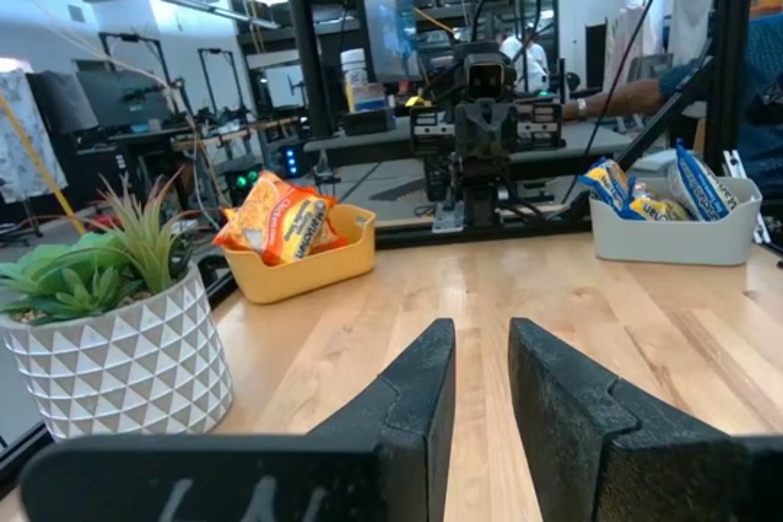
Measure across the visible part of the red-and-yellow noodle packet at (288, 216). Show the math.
True size ≈ 11.3 cm
Opposite edges: (270, 264), (300, 188)
Size in pixels = √((300 - 270)² + (264 - 188)²) = 82 px
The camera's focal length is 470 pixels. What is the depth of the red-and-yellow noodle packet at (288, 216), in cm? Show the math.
Depth = focal length · true size / size in pixels = 470 · 11.3 / 82 = 64.8 cm
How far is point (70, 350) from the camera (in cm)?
30.2
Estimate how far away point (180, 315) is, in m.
0.34
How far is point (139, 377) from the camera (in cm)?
32.5
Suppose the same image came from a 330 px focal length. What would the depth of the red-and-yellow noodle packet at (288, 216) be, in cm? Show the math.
Depth = focal length · true size / size in pixels = 330 · 11.3 / 82 = 45.5 cm
